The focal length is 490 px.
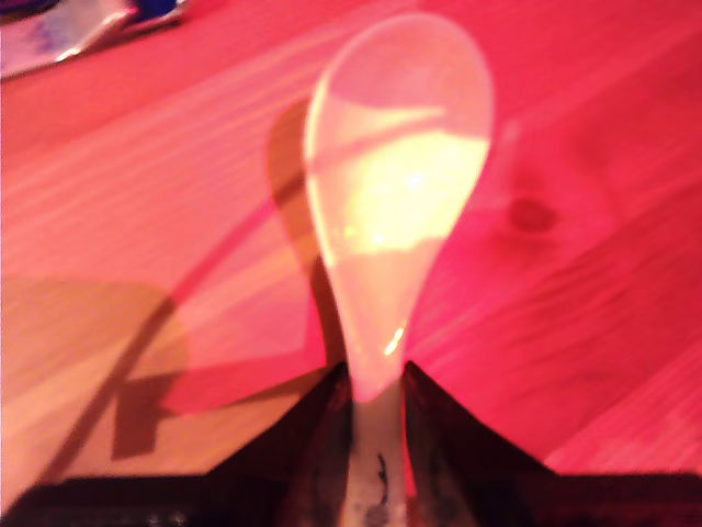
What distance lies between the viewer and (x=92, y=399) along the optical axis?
0.124m

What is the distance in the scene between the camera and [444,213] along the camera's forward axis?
13.3cm

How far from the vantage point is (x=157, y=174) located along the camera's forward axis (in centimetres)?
12.8

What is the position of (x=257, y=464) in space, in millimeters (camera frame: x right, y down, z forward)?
(-18, 32, 83)

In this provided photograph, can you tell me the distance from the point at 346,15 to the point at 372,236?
0.065 meters

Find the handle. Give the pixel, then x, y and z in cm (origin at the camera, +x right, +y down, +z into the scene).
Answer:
(374,438), at (0.3, 4.0, 12.0)

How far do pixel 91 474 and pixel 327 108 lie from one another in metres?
0.110

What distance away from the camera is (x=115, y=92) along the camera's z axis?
126 millimetres

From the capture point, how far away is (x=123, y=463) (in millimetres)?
126

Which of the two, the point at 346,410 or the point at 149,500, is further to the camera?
the point at 346,410

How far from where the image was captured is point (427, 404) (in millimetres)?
105

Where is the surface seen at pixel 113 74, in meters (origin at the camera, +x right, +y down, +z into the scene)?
(-0.063, -0.050, 0.126)

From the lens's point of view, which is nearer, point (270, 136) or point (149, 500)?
point (149, 500)

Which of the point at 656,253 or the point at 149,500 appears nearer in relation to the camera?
the point at 149,500

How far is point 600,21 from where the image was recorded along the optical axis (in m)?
0.160

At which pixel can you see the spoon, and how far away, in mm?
(400,199), 128 mm

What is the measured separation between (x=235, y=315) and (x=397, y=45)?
84mm

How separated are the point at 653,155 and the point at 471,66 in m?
0.074

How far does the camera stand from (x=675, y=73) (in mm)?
167
